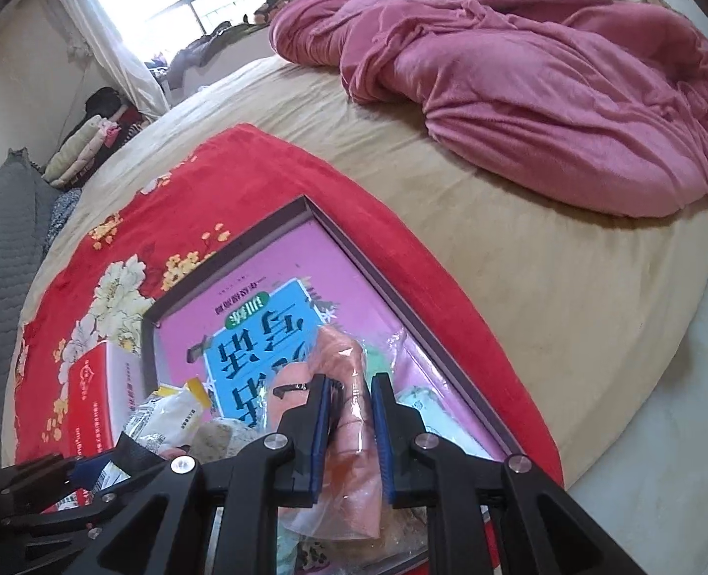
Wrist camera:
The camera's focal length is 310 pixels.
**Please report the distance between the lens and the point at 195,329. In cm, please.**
27.2 centimetres.

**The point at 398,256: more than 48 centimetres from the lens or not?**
No.

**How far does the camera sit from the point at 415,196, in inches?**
11.7 inches.

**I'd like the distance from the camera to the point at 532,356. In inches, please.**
7.2 inches.

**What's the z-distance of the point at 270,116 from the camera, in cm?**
57.9 centimetres.

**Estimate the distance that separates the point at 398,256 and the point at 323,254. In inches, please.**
2.9 inches.

